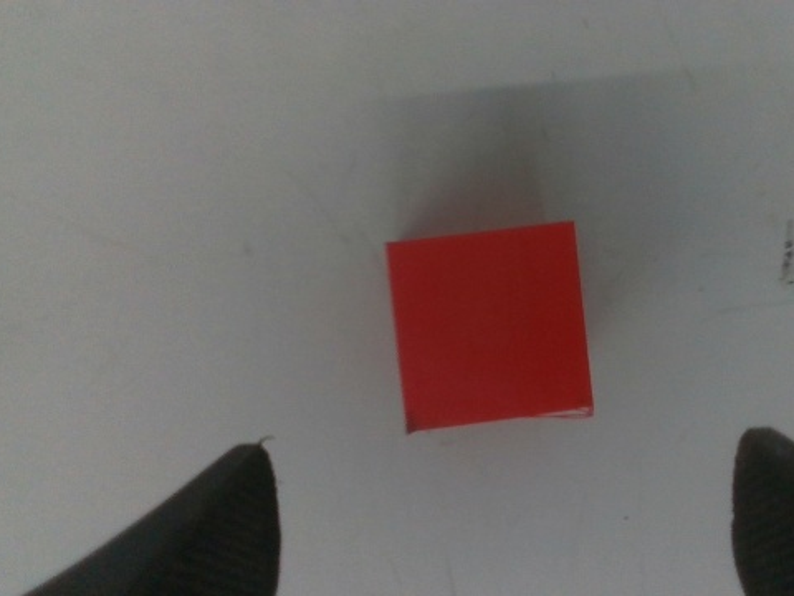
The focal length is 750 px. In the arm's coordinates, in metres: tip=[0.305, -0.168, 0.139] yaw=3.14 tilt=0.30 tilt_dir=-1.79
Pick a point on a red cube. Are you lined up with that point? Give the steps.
Red cube: at (487, 325)
Where the gripper would land: (487, 390)
Error right in the picture ≈ 0.000 m
Error up in the picture ≈ 0.016 m
Picture right, in the arm's axes = (cos(yaw), sin(yaw)) = (cos(3.14), sin(3.14)) = (-1.000, 0.002)
Picture up, in the arm's axes = (-sin(yaw), cos(yaw)) = (-0.002, -1.000)
Move = error right × picture right + error up × picture up = 0.000 × (-1.000, 0.002) + 0.016 × (-0.002, -1.000) = (0.000, -0.016) m
Target = tip + move = (0.305, -0.168) + (0.000, -0.016) = (0.305, -0.184) m
Length of the move = √(0.000² + (-0.016)²) = 0.016 m
Lined up (within 0.02 m)? 0.016 < 0.02, so yes
